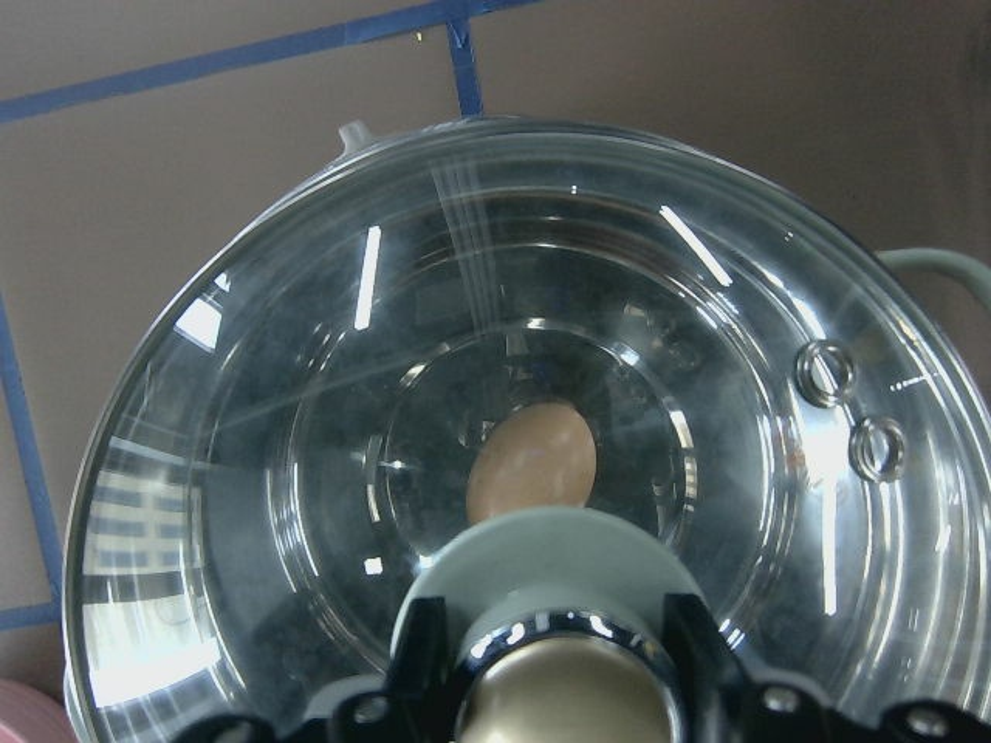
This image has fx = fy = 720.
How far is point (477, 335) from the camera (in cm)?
27.1
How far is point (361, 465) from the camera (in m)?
0.275
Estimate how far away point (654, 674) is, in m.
0.130
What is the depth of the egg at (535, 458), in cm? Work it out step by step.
Real span: about 4.9 cm
Endpoints: (471, 469), (595, 449)
Apparent span = sqrt((595 - 471)^2 + (469 - 449)^2) = 126 px
Depth = focal length * real span / apparent span = 720 * 4.9 / 126 = 28.0 cm
